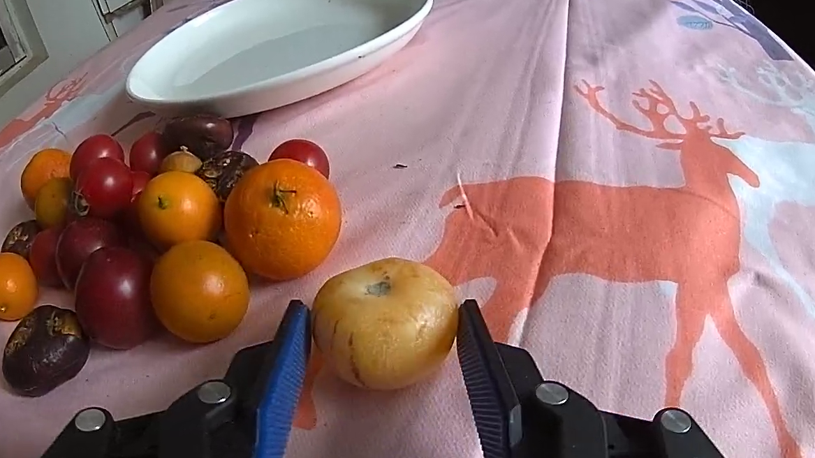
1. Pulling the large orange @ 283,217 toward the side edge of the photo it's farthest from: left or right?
right
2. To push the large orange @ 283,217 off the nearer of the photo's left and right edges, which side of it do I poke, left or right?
right
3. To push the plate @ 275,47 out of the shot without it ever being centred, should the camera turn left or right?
right
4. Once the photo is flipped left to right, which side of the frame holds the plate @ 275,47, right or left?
right
